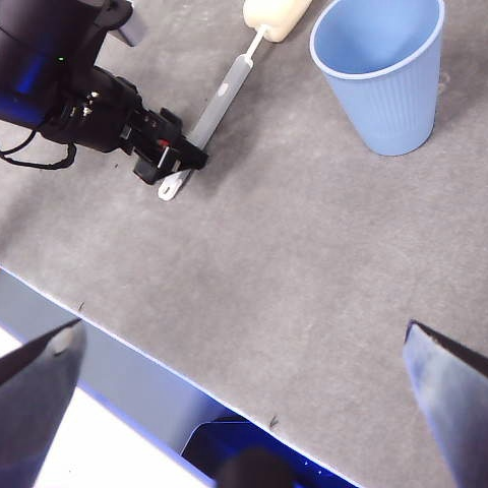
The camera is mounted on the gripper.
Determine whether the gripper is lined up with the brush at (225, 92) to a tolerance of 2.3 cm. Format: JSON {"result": false}
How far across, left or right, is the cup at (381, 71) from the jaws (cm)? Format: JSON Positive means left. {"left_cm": -8.0}
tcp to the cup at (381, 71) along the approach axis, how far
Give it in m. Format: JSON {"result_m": 0.175}
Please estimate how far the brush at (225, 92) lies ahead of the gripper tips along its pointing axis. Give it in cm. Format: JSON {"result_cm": 36.9}
